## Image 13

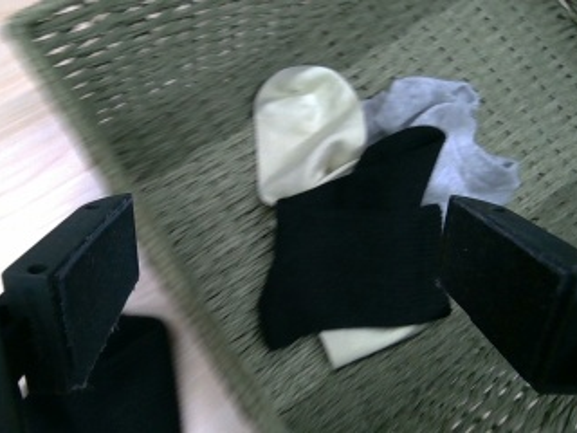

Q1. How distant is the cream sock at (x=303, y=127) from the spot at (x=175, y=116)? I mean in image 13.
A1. Approximately 9.0 cm

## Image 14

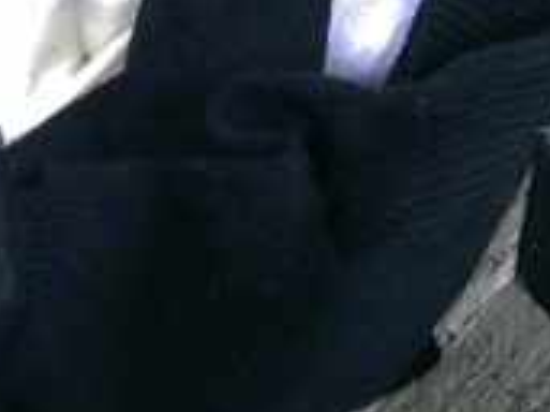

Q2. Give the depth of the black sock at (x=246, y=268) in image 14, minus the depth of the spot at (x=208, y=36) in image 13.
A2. -8.5 cm

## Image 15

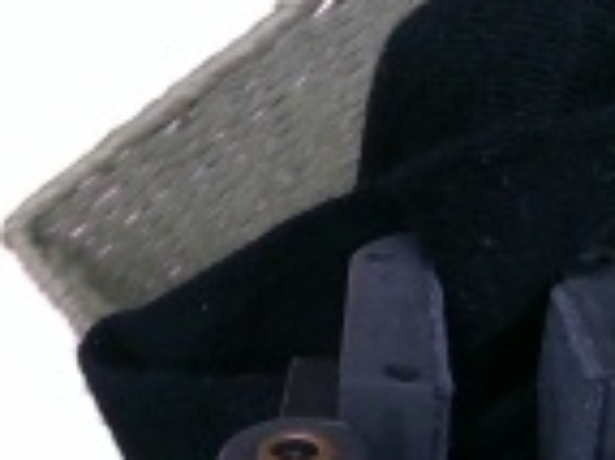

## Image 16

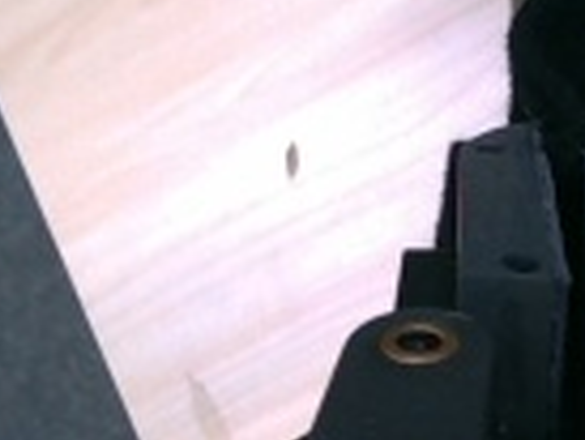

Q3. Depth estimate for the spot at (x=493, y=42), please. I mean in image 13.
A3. Approximately 32.7 cm

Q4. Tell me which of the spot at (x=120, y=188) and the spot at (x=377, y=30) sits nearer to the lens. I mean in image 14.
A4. The spot at (x=120, y=188)

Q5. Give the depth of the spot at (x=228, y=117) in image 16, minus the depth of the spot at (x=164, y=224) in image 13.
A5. 18.6 cm

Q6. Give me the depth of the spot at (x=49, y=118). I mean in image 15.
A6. Approximately 39.7 cm

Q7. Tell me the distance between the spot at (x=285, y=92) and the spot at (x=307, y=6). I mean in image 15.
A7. Approximately 3.3 cm

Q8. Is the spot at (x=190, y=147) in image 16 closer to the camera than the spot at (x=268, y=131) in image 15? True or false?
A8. False

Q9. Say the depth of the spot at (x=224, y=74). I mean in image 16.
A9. Approximately 44.4 cm

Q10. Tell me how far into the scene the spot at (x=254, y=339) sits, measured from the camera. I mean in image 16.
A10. Approximately 41.0 cm

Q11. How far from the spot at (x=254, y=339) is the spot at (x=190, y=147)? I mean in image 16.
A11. Approximately 9.4 cm

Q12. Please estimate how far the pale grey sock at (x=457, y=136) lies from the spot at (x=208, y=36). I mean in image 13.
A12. Approximately 17.4 cm

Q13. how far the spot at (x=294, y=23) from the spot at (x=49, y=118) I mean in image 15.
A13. Approximately 16.6 cm

